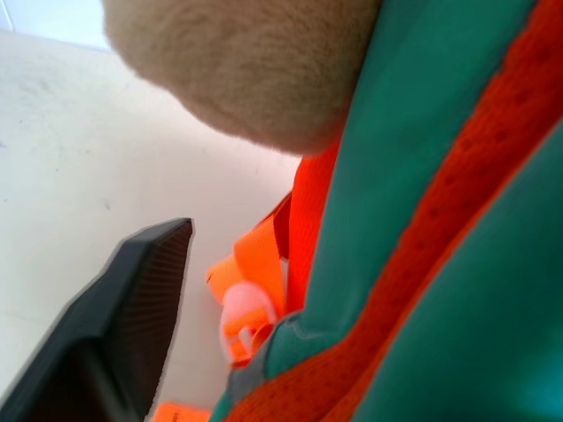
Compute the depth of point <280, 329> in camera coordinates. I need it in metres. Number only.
0.081
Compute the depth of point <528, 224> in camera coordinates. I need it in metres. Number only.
0.043
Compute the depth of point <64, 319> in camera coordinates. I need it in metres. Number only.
0.062
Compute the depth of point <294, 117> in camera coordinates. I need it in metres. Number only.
0.076
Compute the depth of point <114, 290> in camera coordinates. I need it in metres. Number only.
0.064
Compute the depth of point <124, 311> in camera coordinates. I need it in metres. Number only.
0.063
